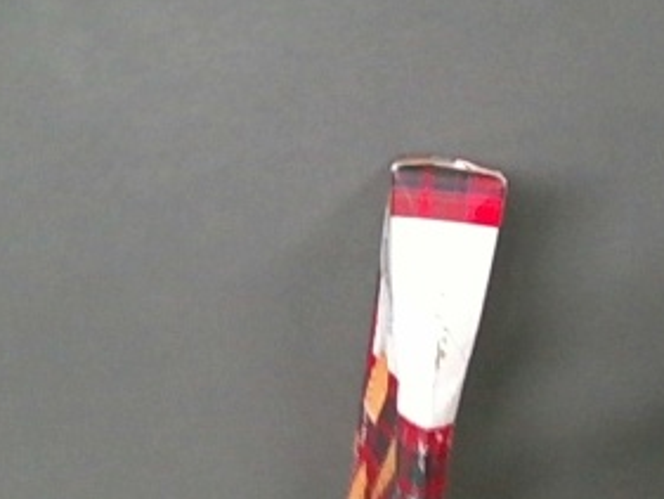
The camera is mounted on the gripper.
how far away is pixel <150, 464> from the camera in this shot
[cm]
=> 44.8
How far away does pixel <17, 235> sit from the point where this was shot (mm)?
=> 444
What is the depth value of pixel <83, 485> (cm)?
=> 45.3
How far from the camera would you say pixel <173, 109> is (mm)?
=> 429
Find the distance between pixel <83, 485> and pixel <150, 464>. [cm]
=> 3.5
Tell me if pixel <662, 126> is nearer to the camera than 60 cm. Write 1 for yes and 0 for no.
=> 1
